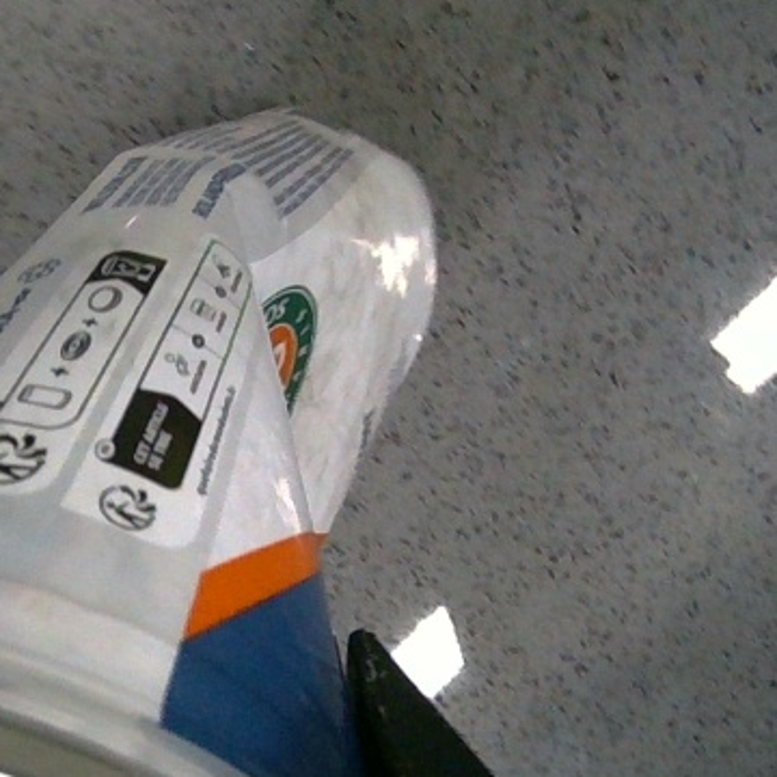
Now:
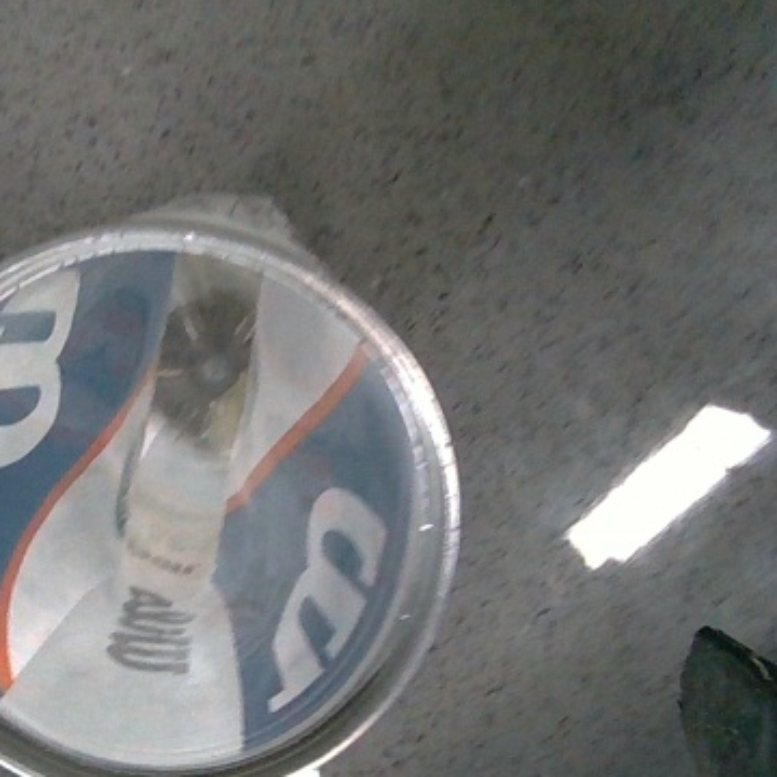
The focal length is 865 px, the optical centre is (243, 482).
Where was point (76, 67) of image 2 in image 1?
out of view
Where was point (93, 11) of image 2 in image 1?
out of view
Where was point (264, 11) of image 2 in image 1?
out of view
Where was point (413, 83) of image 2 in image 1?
out of view
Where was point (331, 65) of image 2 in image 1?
out of view
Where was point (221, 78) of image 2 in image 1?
out of view
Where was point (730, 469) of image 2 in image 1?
out of view
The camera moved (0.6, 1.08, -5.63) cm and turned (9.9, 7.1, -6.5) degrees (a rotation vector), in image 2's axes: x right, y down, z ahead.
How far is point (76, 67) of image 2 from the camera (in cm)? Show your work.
Same point in image 1: out of view, so can't triangulate
Depth ≈ 28.8 cm
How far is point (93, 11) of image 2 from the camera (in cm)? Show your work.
Same point in image 1: out of view, so can't triangulate
Depth ≈ 28.4 cm
